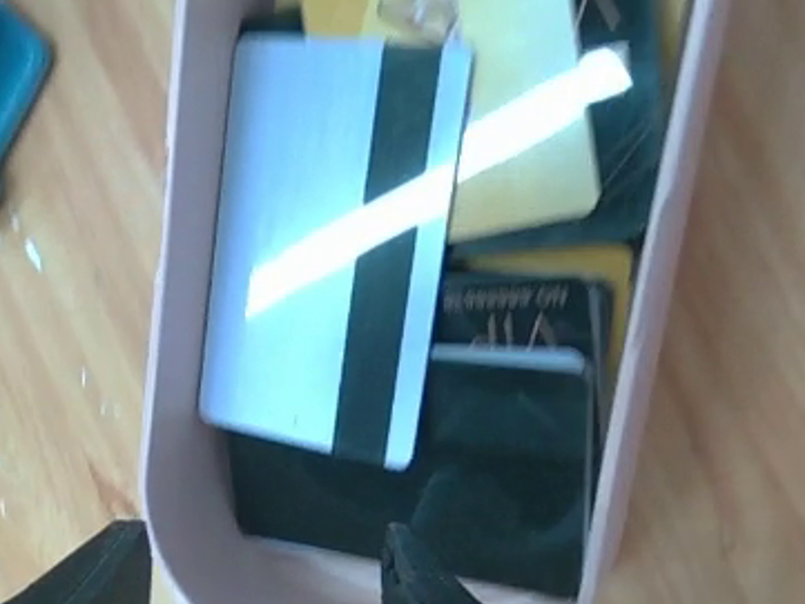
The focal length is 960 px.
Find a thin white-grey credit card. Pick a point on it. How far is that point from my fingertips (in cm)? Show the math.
Where the fingertips would meet: at (256, 544), depth ≈ 14.9 cm
Thin white-grey credit card: at (346, 101), depth ≈ 19.8 cm
Ahead = object depth - fingertip depth = 19.8 - 14.9 = 4.9 cm
Right of the fingertips ≈ 1.7 cm
Down from the fingertips ≈ -8.5 cm
Distance = √(ahead² + right² + down²) = √(4.9² + 1.7² + (-8.5)²) = 10.0 cm
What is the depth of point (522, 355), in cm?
19.1
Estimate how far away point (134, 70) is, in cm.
25.0
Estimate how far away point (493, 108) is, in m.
0.186
